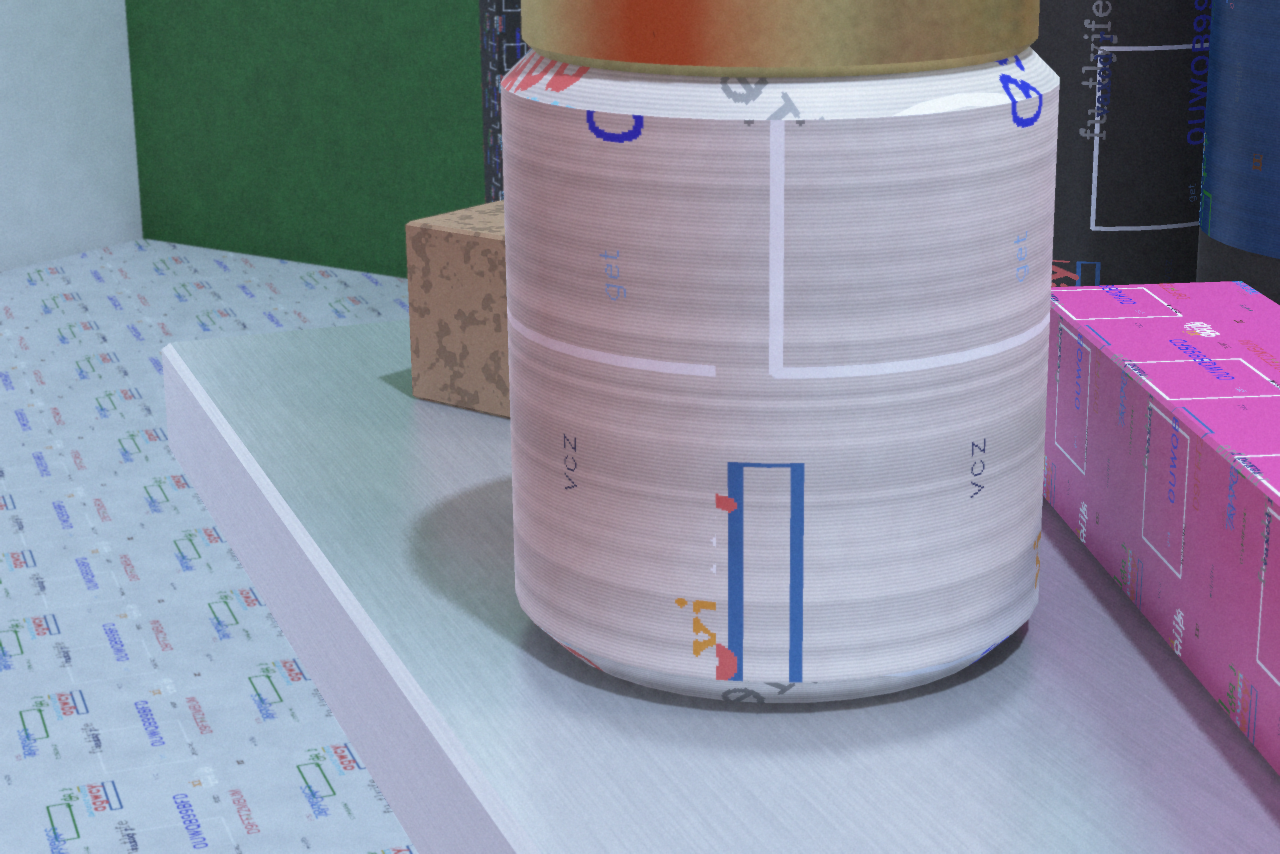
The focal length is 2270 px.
Point (1222,341) has a depth from the camera of forty-one centimetres.
Relative to the camera, point (706,295) sits at a depth of thirty-three centimetres.
The jar seen at (778,336) is at a depth of thirty-three centimetres.
The camera's distance to point (216,666) comes out to two hundred forty-seven centimetres.
The photo places point (508,22) at a depth of two hundred fifteen centimetres.
